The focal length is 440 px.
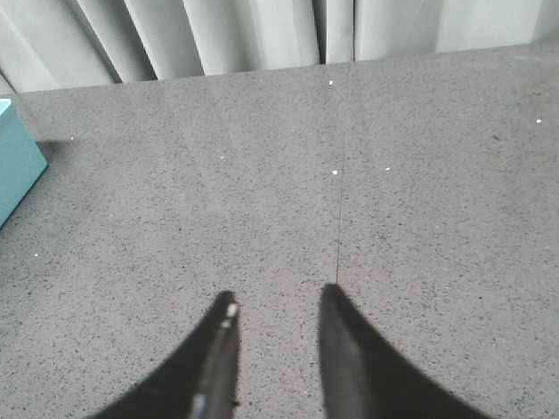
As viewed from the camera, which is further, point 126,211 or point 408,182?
point 126,211

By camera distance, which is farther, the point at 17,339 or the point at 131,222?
the point at 131,222

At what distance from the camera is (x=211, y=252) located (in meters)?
0.46

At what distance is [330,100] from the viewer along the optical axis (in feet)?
1.95

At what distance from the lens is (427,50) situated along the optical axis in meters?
0.65

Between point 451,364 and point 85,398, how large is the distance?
11.83 inches

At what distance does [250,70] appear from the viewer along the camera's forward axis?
28.14 inches

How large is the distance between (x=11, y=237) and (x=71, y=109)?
0.850 feet

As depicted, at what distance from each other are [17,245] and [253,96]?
36.0 cm

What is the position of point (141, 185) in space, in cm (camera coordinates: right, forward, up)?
(-17.2, 54.9, 3.0)

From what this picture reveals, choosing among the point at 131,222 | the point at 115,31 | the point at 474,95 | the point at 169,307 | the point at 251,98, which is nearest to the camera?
the point at 169,307

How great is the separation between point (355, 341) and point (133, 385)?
0.35m

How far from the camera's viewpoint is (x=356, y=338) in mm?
85

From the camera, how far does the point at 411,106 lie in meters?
0.55

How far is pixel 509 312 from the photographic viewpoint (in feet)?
1.18

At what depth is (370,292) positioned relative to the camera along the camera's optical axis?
394 millimetres

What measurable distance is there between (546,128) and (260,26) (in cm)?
40.0

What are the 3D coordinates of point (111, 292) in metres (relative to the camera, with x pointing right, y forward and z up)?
(-0.170, 0.447, -0.084)

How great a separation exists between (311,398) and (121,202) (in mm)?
329

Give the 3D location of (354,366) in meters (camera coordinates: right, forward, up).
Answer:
(0.013, 0.077, -0.027)

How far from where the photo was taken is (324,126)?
0.56 m

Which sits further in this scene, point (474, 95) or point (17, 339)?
point (474, 95)

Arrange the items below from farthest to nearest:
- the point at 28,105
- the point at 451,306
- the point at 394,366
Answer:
the point at 28,105 > the point at 451,306 > the point at 394,366
